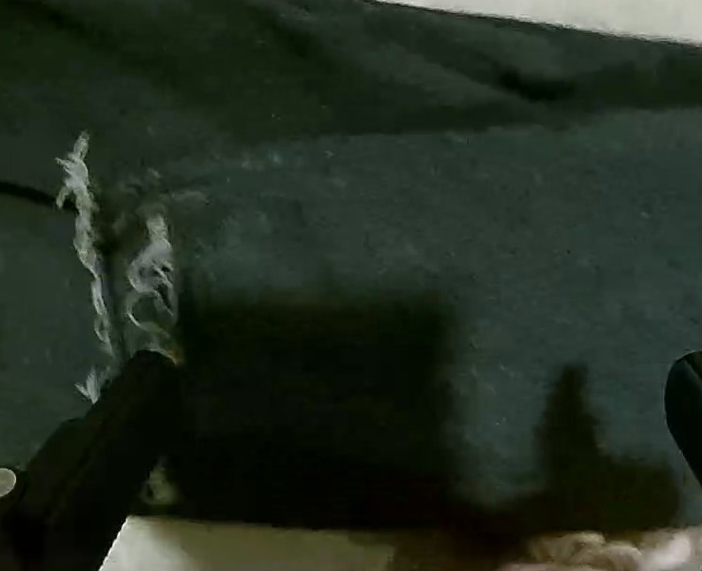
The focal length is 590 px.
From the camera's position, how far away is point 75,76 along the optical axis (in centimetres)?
18.8

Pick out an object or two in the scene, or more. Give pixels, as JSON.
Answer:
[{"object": "frayed rip", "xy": [121, 247]}]

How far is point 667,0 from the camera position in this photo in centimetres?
16.5

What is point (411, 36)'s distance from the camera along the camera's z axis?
17.2cm

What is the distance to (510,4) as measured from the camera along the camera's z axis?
6.89 inches

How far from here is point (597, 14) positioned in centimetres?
17.0

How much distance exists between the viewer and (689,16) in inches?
6.53
